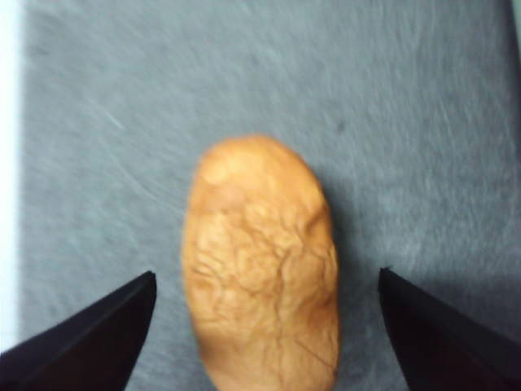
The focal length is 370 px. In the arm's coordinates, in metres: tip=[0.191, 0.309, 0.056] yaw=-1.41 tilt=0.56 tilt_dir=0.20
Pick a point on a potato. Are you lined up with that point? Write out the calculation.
Potato: pixel (260, 269)
Where the gripper would land: (269, 282)
Error right in the image ≈ -0.003 m
Error up in the image ≈ 0.005 m
Image right, in the arm's axes = (cos(yaw), sin(yaw)) = (cos(-1.41), sin(-1.41)) = (0.160, -0.987)
Image up, in the arm's axes = (-sin(yaw), cos(yaw)) = (0.987, 0.160)
Move = error right × image right + error up × image up = -0.003 × (0.160, -0.987) + 0.005 × (0.987, 0.160) = (0.004, 0.004) m
Target = tip + move = (0.191, 0.309) + (0.004, 0.004) = (0.195, 0.313) m
Length of the move = √(0.004² + 0.004²) = 0.006 m
Lined up (within 0.02 m)? 0.006 < 0.02, so yes
